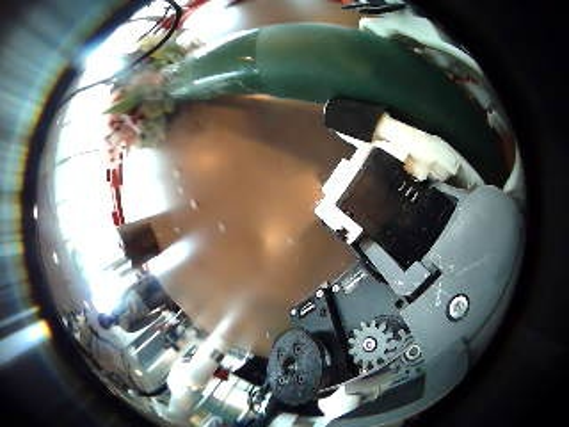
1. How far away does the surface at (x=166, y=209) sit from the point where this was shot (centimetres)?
18.8 cm
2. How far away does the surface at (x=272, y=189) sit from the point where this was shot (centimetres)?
11.1 cm
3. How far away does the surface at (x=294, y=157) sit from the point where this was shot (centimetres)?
9.8 cm
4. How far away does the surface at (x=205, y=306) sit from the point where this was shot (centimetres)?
25.2 cm
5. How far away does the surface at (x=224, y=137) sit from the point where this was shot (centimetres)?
11.3 cm
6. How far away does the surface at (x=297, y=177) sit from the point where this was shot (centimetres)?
10.1 cm
